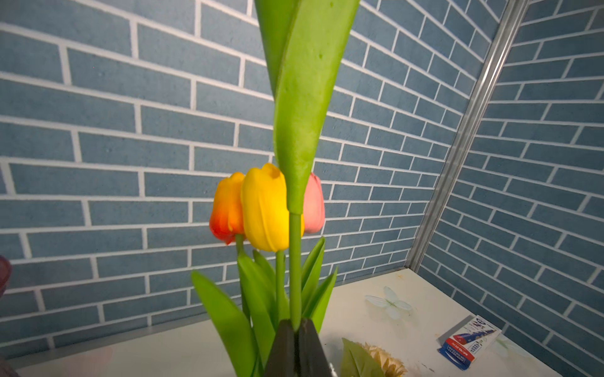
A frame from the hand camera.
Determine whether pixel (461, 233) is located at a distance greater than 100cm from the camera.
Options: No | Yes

No

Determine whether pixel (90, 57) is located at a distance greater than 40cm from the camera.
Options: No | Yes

No

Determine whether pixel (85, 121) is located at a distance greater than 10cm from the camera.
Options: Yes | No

Yes

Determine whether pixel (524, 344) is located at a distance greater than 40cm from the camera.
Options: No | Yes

Yes

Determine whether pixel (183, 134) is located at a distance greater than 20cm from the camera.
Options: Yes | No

Yes

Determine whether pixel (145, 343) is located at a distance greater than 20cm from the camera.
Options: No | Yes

Yes

